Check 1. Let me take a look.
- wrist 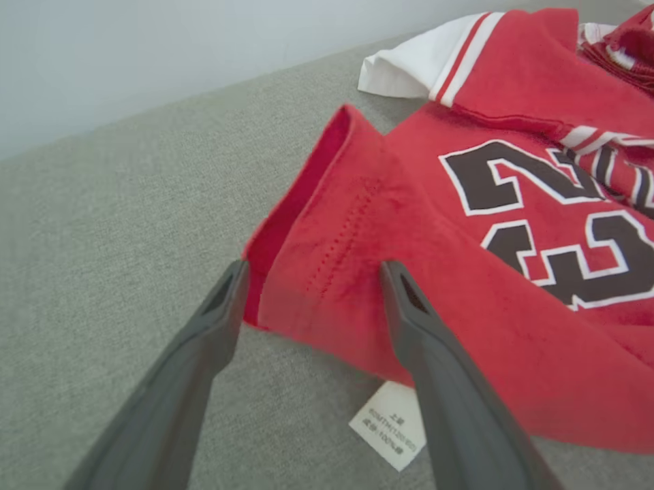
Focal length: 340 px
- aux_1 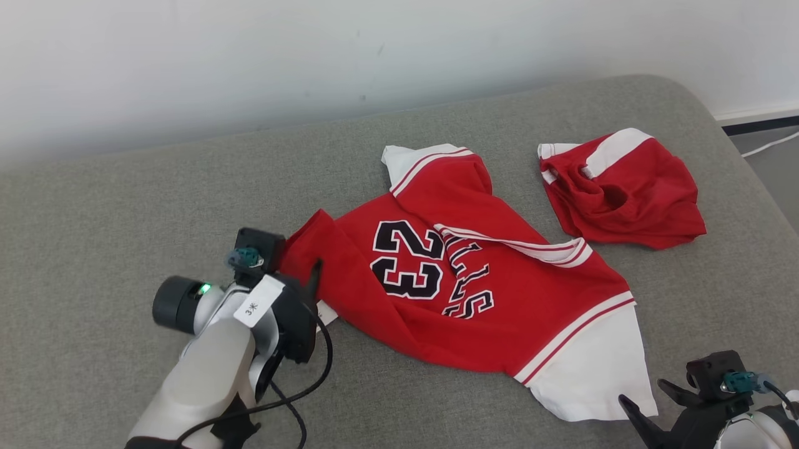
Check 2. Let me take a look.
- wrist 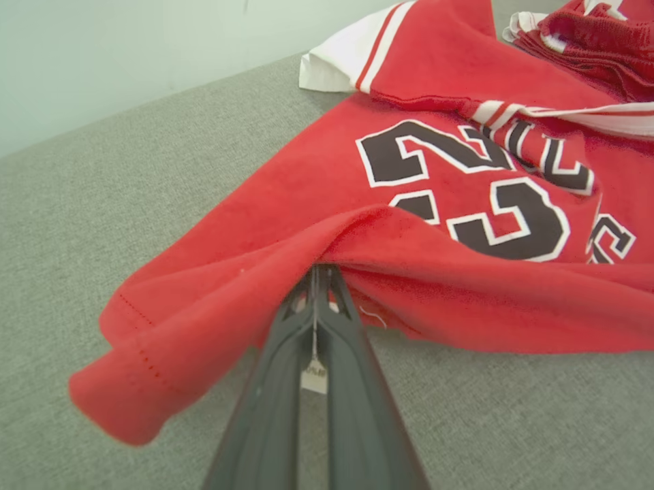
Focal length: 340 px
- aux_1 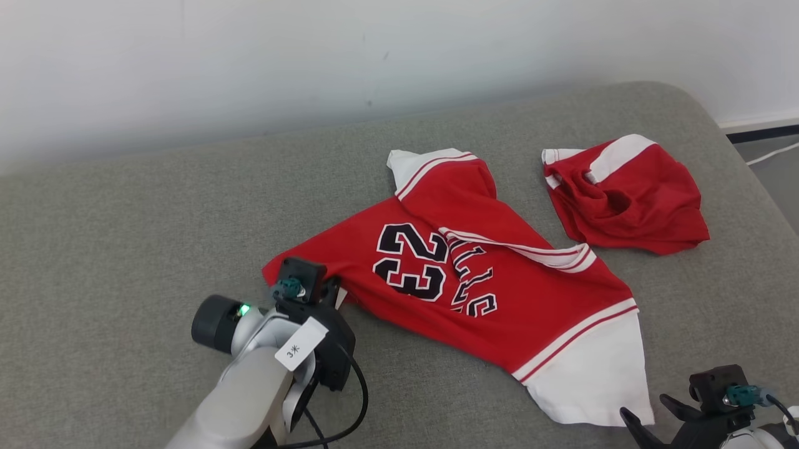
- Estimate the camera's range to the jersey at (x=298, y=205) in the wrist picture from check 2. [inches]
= 6.2
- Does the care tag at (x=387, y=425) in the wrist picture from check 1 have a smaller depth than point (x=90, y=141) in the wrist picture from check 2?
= Yep
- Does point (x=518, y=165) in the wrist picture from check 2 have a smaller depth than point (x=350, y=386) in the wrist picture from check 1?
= Nope
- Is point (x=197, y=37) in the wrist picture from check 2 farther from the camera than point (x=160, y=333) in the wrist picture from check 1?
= Yep
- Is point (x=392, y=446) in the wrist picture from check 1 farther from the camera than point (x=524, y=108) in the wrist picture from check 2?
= Nope
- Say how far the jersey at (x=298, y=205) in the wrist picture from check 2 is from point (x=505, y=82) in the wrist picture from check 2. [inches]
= 5.4
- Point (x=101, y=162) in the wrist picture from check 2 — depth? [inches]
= 8.3
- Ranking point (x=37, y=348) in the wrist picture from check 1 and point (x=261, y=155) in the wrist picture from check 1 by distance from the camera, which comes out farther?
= point (x=261, y=155) in the wrist picture from check 1
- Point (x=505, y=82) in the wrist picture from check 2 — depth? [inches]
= 7.3
